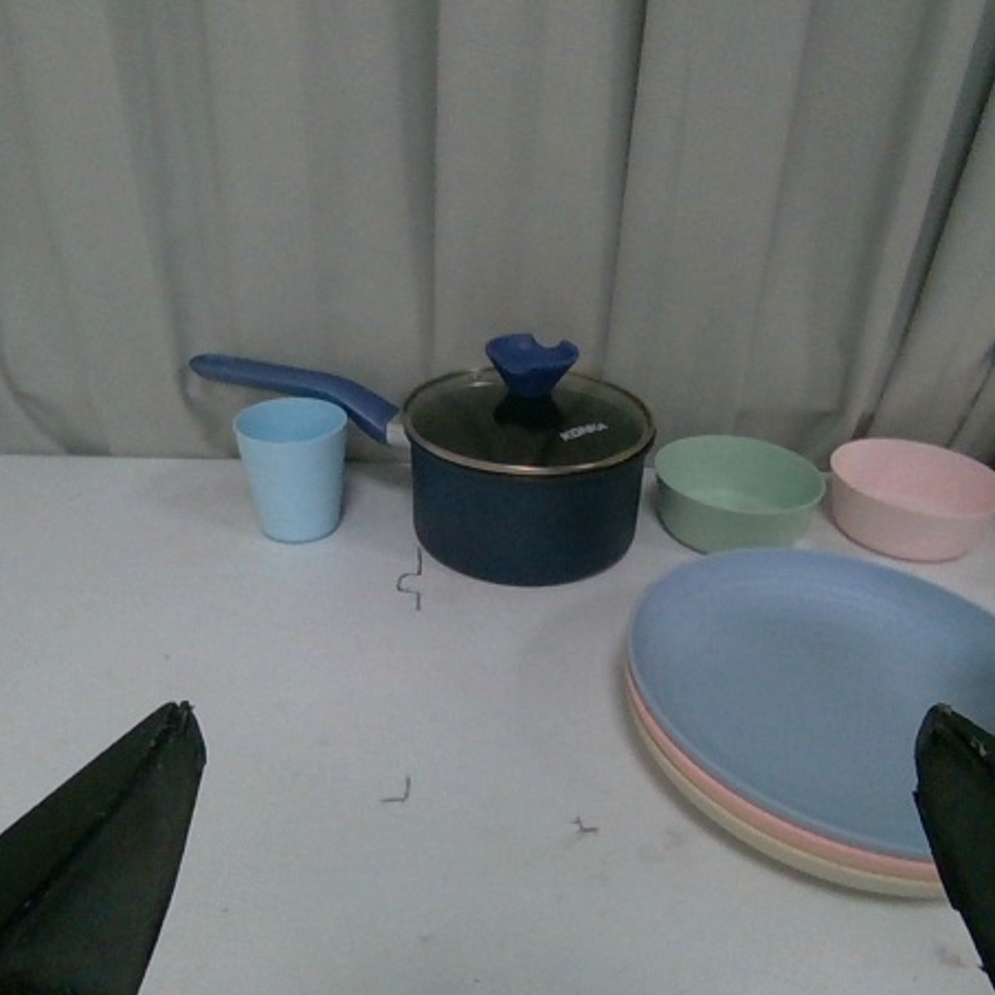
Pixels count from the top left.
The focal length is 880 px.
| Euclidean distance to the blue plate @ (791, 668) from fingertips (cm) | 43.1 |
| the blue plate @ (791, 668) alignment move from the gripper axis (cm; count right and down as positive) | (17.7, 24.5) |
